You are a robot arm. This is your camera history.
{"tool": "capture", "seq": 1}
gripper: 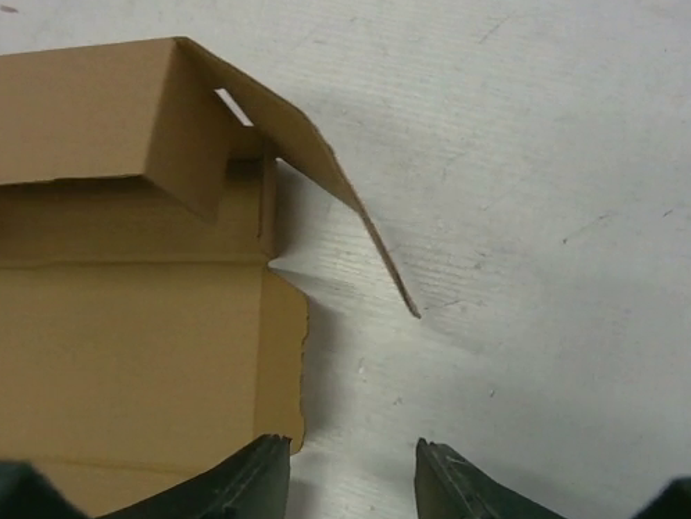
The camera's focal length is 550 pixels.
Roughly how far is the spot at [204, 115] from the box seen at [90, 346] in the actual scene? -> Approx. 5.1 in
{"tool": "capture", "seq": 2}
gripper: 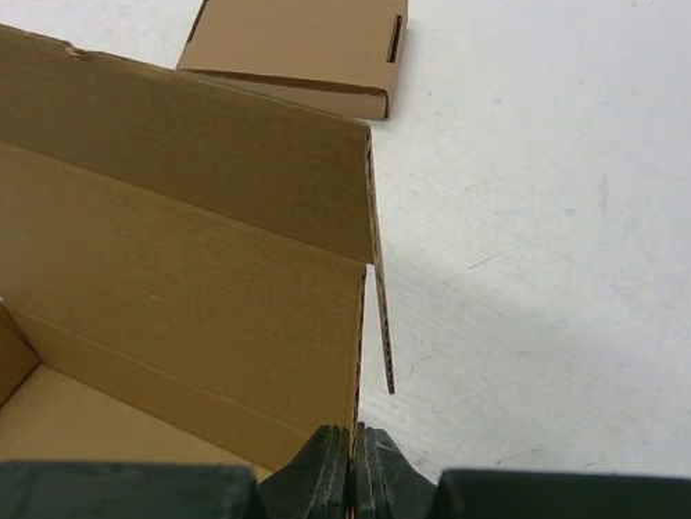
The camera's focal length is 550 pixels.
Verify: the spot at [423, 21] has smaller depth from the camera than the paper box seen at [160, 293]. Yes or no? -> No
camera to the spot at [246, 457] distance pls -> Approx. 9.4 in
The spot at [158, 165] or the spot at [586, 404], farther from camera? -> The spot at [586, 404]
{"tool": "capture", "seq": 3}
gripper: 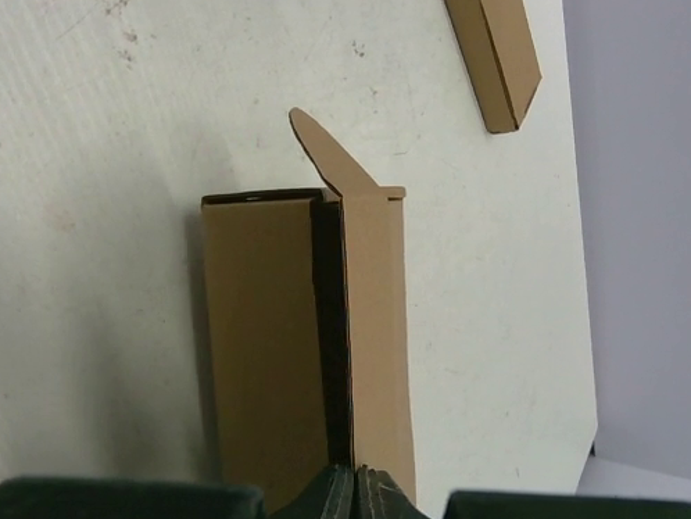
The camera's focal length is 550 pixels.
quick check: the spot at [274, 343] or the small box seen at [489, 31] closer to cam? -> The spot at [274, 343]
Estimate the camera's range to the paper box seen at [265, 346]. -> Approx. 7.1 in
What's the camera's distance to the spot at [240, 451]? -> Approx. 7.4 in
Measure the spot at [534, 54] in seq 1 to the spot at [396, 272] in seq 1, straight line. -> Approx. 4.5 in
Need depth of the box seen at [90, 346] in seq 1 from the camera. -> Approx. 10.0 in
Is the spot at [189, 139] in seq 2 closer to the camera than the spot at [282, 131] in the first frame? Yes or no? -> Yes
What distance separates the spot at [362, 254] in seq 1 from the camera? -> Approx. 9.3 in
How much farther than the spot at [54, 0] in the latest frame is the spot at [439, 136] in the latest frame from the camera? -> Approx. 8.9 in
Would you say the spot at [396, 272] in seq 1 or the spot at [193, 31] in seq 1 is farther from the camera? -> The spot at [193, 31] in seq 1
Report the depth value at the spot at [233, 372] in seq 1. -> Approx. 9.3 in
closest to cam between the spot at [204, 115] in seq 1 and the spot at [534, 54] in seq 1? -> The spot at [204, 115] in seq 1
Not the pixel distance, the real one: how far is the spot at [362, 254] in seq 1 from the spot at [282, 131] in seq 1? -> Approx. 2.5 in
